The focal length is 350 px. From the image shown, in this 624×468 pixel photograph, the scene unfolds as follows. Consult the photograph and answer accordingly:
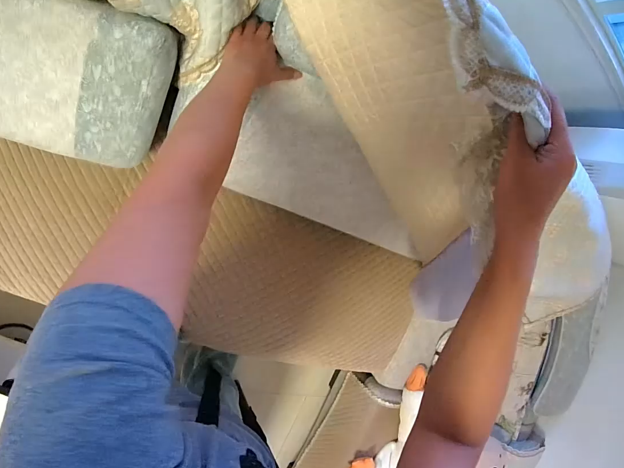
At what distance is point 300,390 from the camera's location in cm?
162.6

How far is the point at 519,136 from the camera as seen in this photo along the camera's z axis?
23.7 cm

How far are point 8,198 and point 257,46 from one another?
2.230ft

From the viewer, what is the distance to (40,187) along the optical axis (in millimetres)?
635

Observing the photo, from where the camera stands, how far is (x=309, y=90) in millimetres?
570

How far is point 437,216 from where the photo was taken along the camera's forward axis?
0.48 m

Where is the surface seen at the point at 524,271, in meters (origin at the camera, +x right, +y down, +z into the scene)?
(0.184, 0.030, 0.258)

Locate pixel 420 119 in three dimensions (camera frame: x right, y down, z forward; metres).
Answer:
(0.123, -0.123, 0.358)

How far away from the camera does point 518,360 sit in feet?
3.94

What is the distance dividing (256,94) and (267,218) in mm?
381

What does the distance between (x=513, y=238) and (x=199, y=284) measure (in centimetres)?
73.2

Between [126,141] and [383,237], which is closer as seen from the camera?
[126,141]

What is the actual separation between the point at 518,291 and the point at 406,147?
0.739ft

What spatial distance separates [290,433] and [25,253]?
1.55 m

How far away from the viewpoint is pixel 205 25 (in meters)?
0.45

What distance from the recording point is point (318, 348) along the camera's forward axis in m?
1.02

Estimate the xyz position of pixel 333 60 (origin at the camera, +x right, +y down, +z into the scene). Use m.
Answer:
(0.034, -0.209, 0.387)

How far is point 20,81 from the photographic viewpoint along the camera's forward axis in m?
0.41

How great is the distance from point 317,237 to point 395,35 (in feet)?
2.22

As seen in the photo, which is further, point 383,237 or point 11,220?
point 383,237
